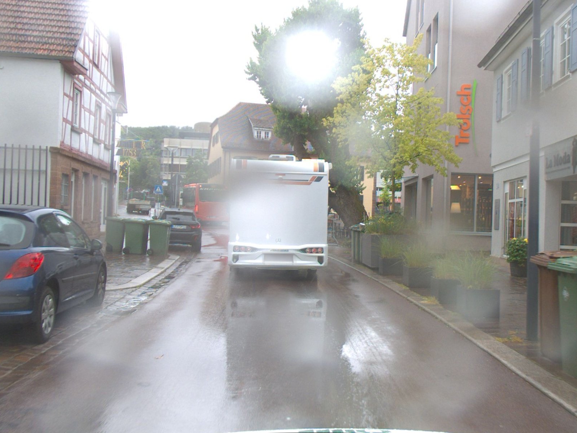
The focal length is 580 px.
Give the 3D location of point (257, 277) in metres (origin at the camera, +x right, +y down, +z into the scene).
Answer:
(-0.66, 1.26, 12.65)

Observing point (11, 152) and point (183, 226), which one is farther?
point (183, 226)

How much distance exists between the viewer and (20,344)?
21.1 ft

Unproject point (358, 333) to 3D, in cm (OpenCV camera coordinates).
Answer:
(90, 142, 739)

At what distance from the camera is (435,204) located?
24.2m

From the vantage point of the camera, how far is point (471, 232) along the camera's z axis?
76.9 ft

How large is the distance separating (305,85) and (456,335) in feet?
65.7

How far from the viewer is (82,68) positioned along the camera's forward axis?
1979 centimetres

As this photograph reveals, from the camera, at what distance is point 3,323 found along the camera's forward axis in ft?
22.4

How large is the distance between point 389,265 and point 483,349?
764 cm

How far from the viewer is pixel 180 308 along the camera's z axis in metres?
8.95

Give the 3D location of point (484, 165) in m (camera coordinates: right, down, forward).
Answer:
(7.94, -1.97, 23.30)

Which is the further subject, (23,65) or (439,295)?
(23,65)

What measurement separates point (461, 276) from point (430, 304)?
0.87 metres

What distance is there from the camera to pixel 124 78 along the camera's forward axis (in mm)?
26811

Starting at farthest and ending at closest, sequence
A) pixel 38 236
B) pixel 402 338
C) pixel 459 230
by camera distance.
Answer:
pixel 459 230 > pixel 402 338 > pixel 38 236

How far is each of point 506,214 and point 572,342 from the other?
12.6 metres

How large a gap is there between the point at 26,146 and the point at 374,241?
11.4m

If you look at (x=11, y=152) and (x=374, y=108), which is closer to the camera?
(x=374, y=108)

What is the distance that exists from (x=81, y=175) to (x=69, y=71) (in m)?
3.75

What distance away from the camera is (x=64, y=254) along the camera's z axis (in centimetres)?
661

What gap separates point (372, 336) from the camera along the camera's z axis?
7.29 m

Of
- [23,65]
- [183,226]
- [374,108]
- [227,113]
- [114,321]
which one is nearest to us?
[114,321]
